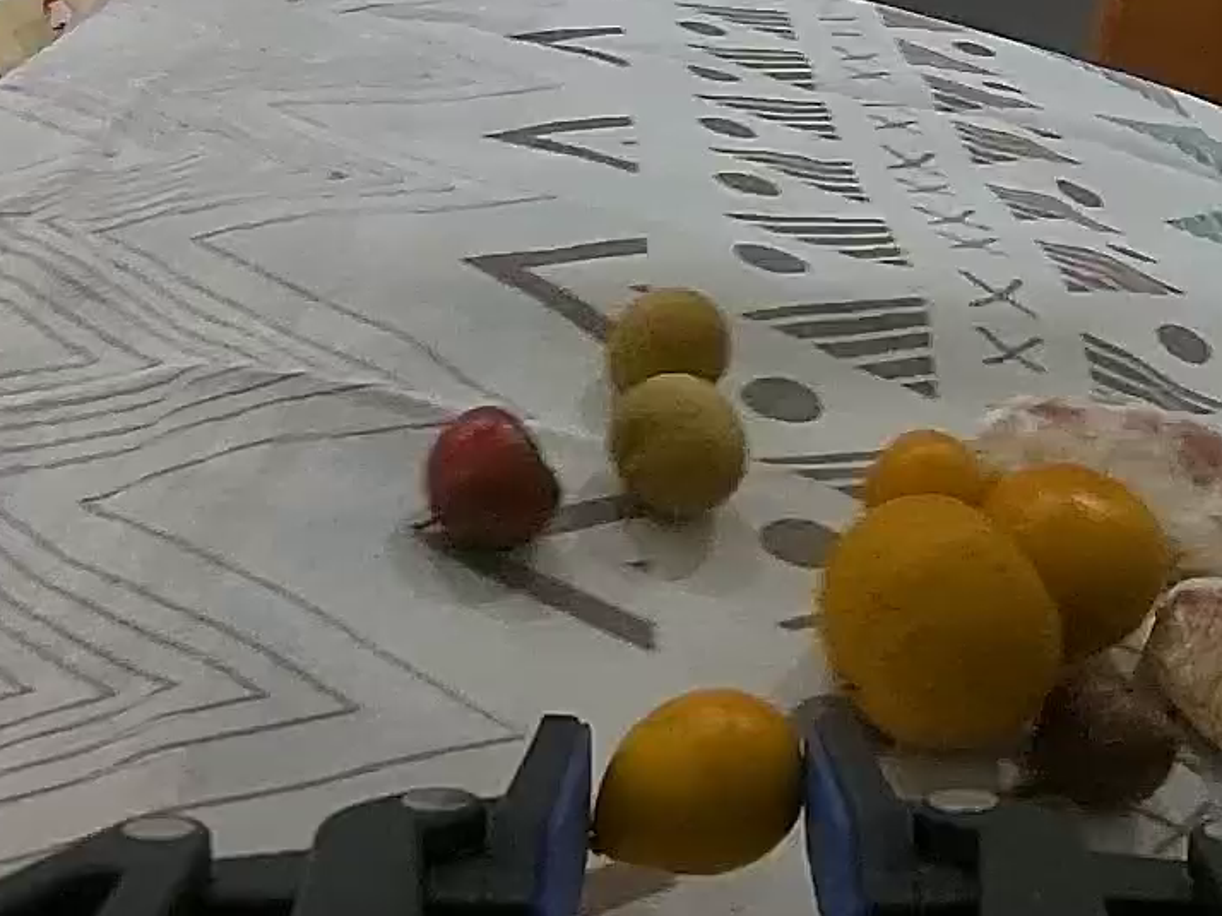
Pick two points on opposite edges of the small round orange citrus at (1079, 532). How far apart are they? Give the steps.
Real span ≈ 3.5 cm
Edge pixels: (1041, 465), (1134, 627)
Apparent span = sqrt((1134 - 1041)^2 + (627 - 465)^2) = 187 px
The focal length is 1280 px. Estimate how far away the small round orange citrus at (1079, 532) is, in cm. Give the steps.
Depth = focal length * real span / apparent span = 1280 * 3.5 / 187 = 24.0 cm
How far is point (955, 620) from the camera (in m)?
0.20
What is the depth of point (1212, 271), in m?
0.40
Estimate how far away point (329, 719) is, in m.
0.18
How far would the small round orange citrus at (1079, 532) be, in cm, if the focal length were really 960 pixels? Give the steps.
Depth = focal length * real span / apparent span = 960 * 3.5 / 187 = 18.0 cm
